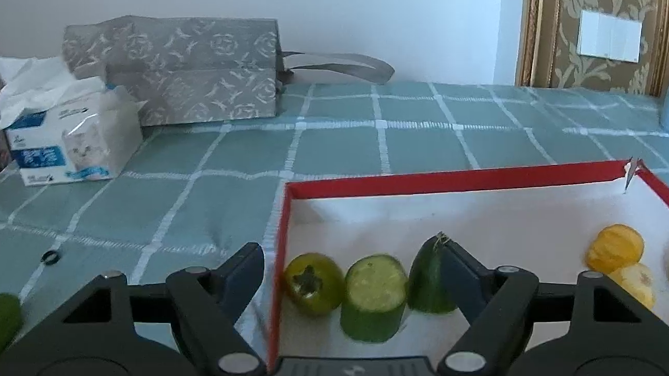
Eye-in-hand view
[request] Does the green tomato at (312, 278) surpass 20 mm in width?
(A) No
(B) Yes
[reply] B
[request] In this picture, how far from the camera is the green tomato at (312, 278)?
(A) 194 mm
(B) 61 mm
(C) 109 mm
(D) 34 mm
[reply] A
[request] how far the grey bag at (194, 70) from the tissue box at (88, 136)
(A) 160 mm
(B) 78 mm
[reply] A
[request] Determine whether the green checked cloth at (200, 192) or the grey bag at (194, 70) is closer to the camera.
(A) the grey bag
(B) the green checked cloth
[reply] B
